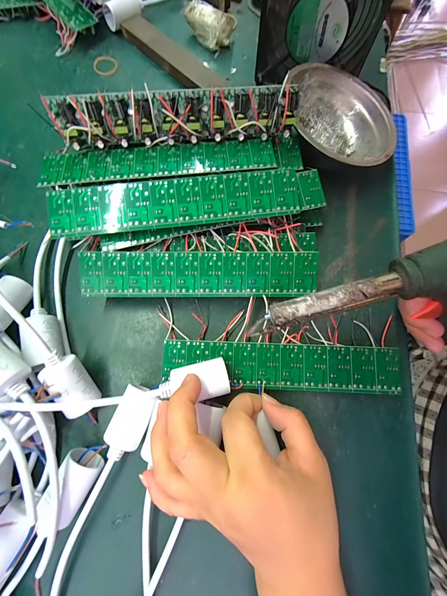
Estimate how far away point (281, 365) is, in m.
0.208
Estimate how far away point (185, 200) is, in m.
0.200
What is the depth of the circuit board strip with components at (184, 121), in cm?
20.5
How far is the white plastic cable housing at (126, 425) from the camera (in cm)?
19.7
